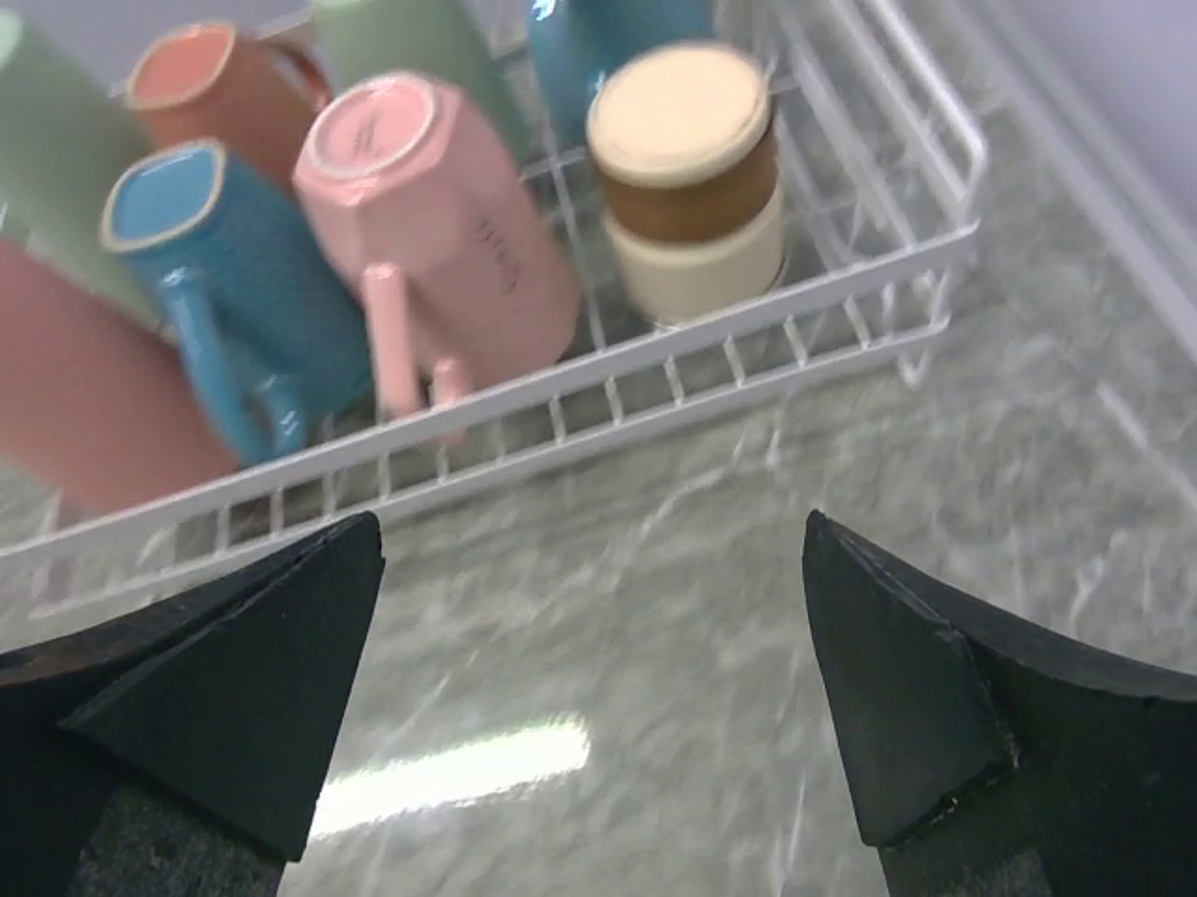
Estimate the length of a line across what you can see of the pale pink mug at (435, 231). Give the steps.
True size ≈ 7.5 cm
Opposite edges: (337, 270), (531, 195)
Apparent size = sqrt((531 - 337)^2 + (270 - 195)^2) = 208 px
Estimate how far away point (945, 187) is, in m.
0.24
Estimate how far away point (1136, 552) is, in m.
0.28
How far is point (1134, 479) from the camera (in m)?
0.29
